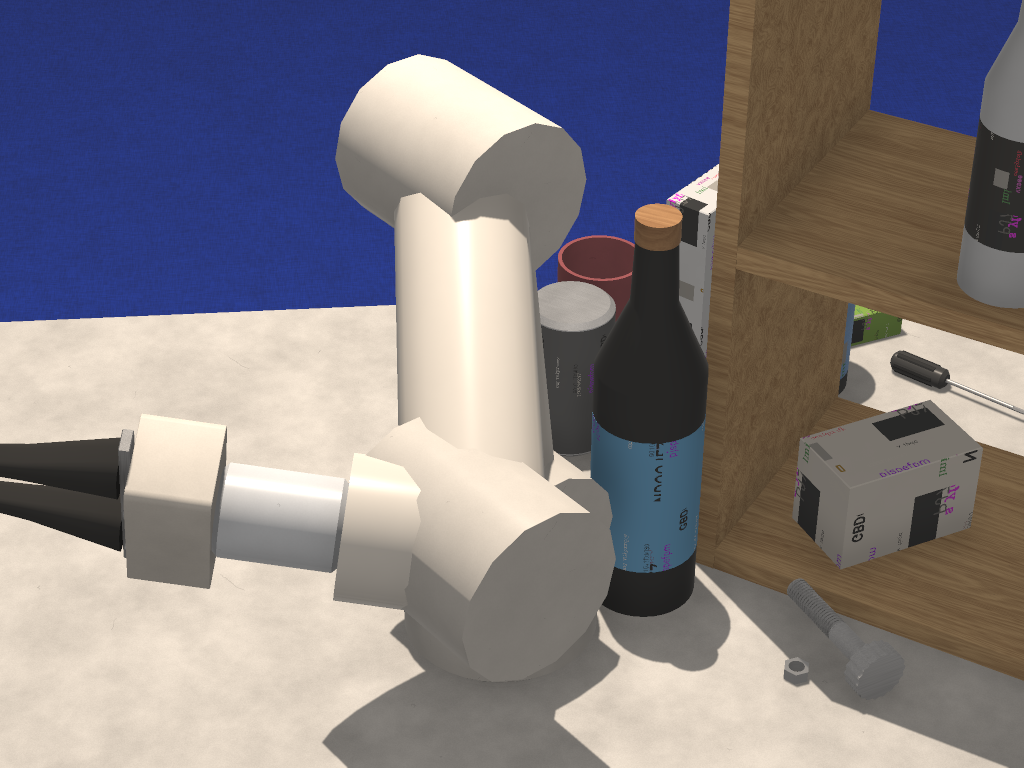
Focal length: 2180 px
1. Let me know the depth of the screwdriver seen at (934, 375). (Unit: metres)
1.73 m
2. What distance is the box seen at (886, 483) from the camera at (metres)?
1.50 m
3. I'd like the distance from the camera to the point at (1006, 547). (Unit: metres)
1.55 m
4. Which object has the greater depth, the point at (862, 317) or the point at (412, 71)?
The point at (862, 317)
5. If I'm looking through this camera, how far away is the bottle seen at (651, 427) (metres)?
1.42 m
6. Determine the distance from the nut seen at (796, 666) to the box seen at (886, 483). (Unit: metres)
0.14 m
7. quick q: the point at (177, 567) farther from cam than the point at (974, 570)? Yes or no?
No
